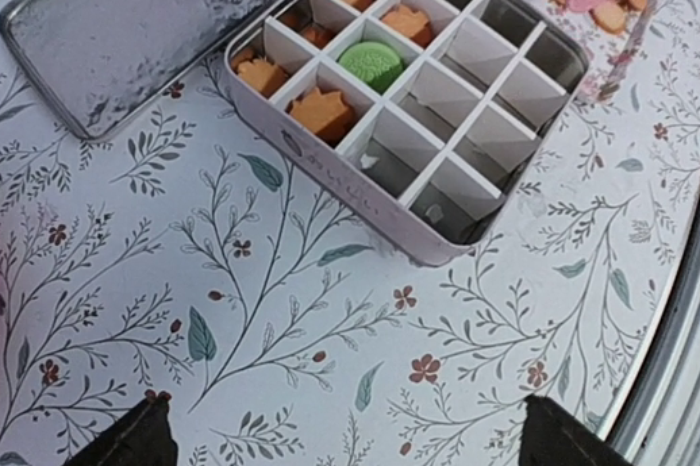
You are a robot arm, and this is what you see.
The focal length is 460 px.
Would the horizontal pixel coordinate of the centre be smaller than that of the lid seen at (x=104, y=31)? -> No
Placing a thin print of this photo face up on a lightbox and looking down, which side would the lid appear on: right or left? -> Left
